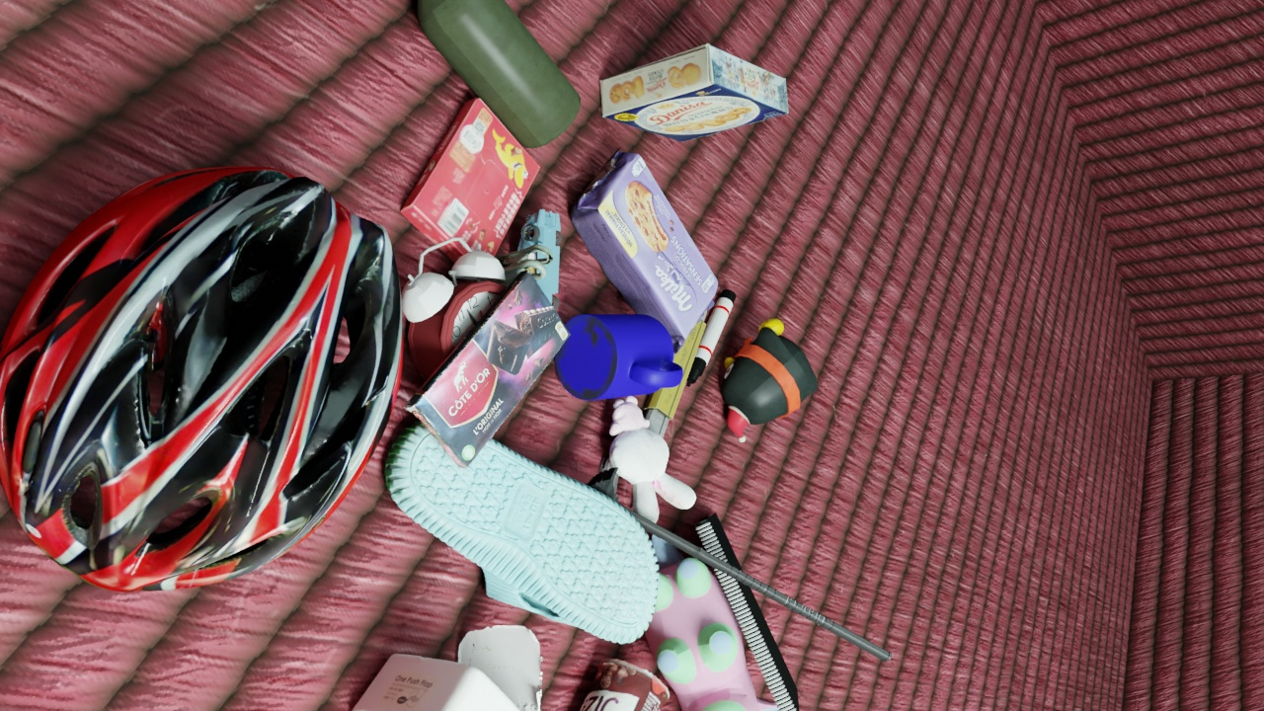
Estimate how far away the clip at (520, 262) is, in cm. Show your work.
Edges: (502, 276), (553, 257)
Physical span across the view ≈ 4.7 cm
Span in the image = sqrt((553 - 502)^2 + (276 - 257)^2) = 54 px
Focal length ≈ 910 px
Depth = focal length * physical span / span in the image = 910 * 4.7 / 54 = 79.2 cm
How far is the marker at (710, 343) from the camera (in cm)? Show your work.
Edges: (729, 289), (689, 385)
Physical span across the view ≈ 12.0 cm
Span in the image = sqrt((729 - 689)^2 + (385 - 289)^2) = 104 px
Depth = focal length * physical span / span in the image = 910 * 12.0 / 104 = 105.0 cm
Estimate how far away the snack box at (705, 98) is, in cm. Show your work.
Edges: (603, 117), (771, 72)
Physical span across the view ≈ 18.2 cm
Span in the image = sqrt((771 - 603)^2 + (117 - 72)^2) = 174 px
Depth = focal length * physical span / span in the image = 910 * 18.2 / 174 = 95.2 cm
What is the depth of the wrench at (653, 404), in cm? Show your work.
Edges: (706, 325), (597, 489)
Physical span across the view ≈ 20.8 cm
Span in the image = sqrt((706 - 597)^2 + (489 - 325)^2) = 197 px
Depth = focal length * physical span / span in the image = 910 * 20.8 / 197 = 96.1 cm
